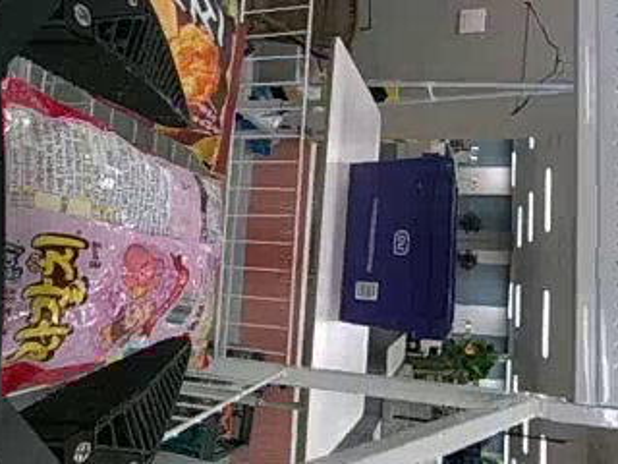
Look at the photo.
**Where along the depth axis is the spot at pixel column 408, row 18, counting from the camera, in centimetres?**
Somewhere near 212.8 centimetres.

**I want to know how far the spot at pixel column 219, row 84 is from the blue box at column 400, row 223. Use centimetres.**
Just about 92.3 centimetres.

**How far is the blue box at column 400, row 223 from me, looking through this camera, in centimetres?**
Looks like 122.1 centimetres.

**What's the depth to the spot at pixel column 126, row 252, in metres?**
Approximately 0.257 metres.

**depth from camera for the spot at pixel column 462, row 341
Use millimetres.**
The camera is 8787 millimetres from the spot at pixel column 462, row 341.

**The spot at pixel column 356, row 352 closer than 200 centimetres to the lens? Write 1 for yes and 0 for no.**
1

